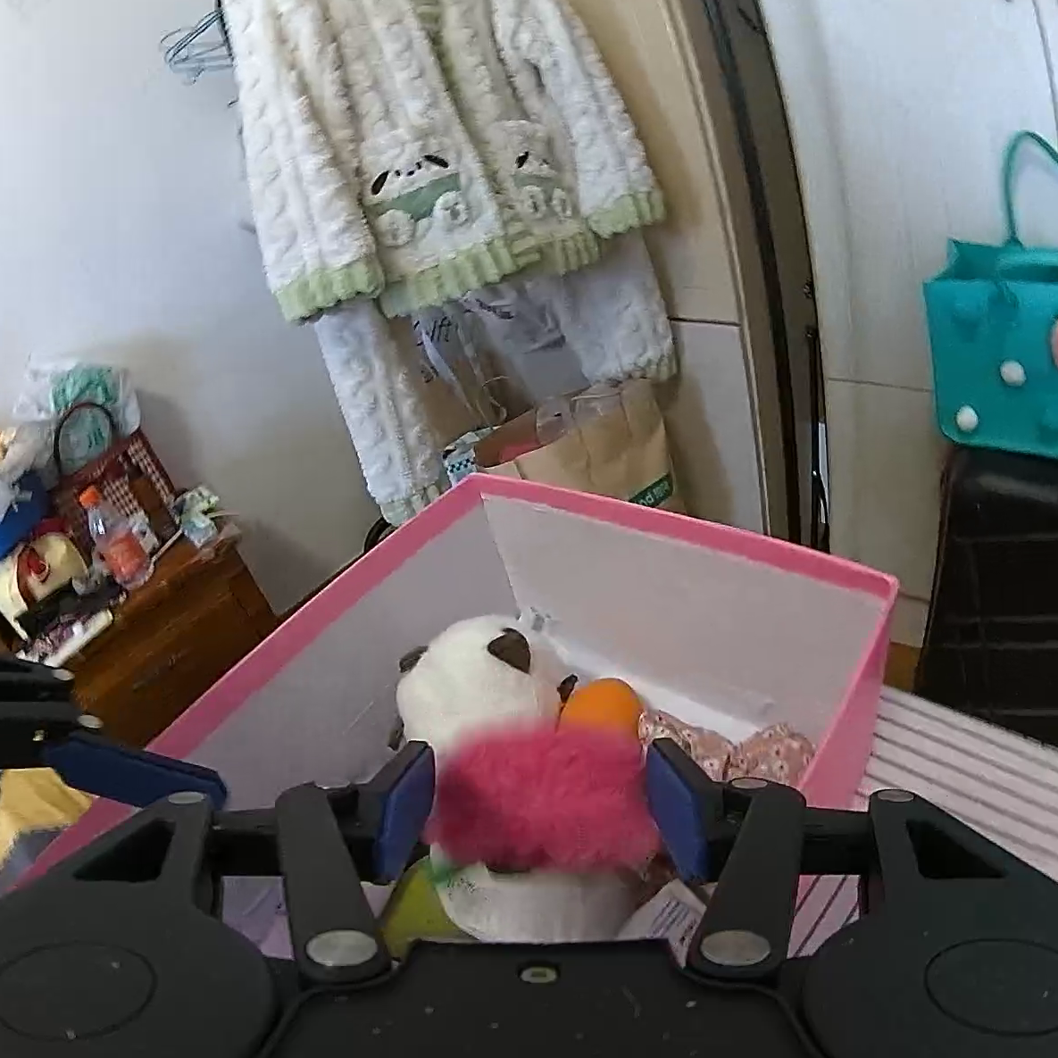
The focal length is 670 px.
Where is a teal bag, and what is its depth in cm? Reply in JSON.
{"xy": [1054, 347], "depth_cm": 46.5}
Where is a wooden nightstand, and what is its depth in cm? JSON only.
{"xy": [201, 610], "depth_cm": 96.3}
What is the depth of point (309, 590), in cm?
150.2
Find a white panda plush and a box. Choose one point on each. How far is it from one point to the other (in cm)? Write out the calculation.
White panda plush: pixel (479, 678), depth ~ 26.2 cm
Box: pixel (732, 629), depth ~ 26.1 cm
Gap across the image ~ 10.3 cm
Depth gap = 26.2 - 26.1 = 0.1 cm
Straight-line distance = sqrt(gap across the image**2 + depth gap**2) = sqrt(10.3**2 + 0.1**2) = 10.3 cm
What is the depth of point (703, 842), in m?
0.098
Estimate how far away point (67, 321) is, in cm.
92.6
